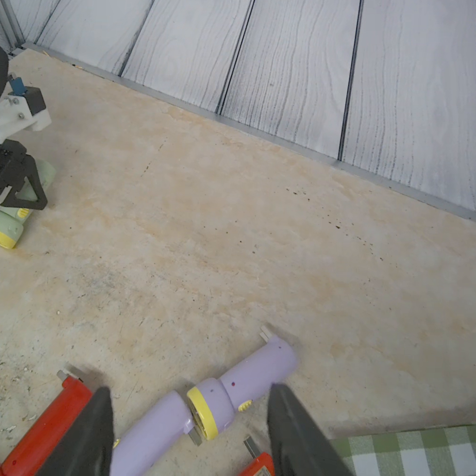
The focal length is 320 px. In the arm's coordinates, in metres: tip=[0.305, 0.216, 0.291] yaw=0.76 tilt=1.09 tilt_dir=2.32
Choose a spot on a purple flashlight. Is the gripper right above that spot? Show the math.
Purple flashlight: pixel (241, 372)
Where the gripper would land: (190, 438)
Error right in the image ≈ 0.051 m
Error up in the image ≈ 0.051 m
Image right, in the arm's axes = (cos(yaw), sin(yaw)) = (cos(0.76), sin(0.76)) = (0.725, 0.689)
Image up, in the arm's axes = (-sin(yaw), cos(yaw)) = (-0.689, 0.725)
Move = error right × image right + error up × image up = 0.051 × (0.725, 0.689) + 0.051 × (-0.689, 0.725) = (0.002, 0.072) m
New position = tip + move = (0.305, 0.216) + (0.002, 0.072) = (0.307, 0.288) m
Length of the move = √(0.002² + 0.072²) = 0.072 m
Lined up (within 0.02 m)? 0.072 ≥ 0.02, so no
